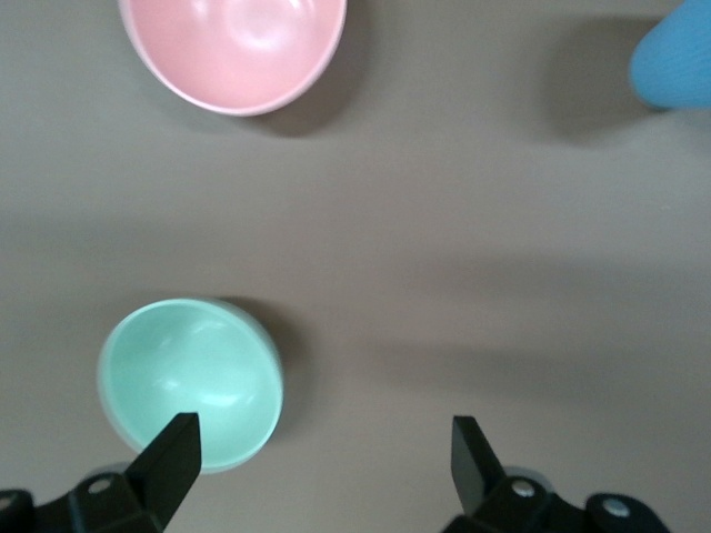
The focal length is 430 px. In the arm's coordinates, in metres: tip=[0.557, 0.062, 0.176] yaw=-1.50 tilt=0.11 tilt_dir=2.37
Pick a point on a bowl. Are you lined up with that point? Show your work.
Bowl: at (242, 58)
Going straight down, the gripper lands at: (361, 301)
Offset right in the image: about -0.080 m
Offset up in the image: about 0.176 m
Image right, in the arm's axes = (cos(yaw), sin(yaw)) = (cos(-1.50), sin(-1.50)) = (0.071, -0.997)
Image up, in the arm's axes = (-sin(yaw), cos(yaw)) = (0.997, 0.071)
Move = offset right * image right + offset up * image up = -0.080 * (0.071, -0.997) + 0.176 * (0.997, 0.071) = (0.170, 0.092) m
Target = tip + move = (0.557, 0.062) + (0.170, 0.092) = (0.727, 0.154) m
Length of the move = sqrt(0.170^2 + 0.092^2) = 0.193 m
Lined up (within 0.02 m)? 0.193 >= 0.02, so no
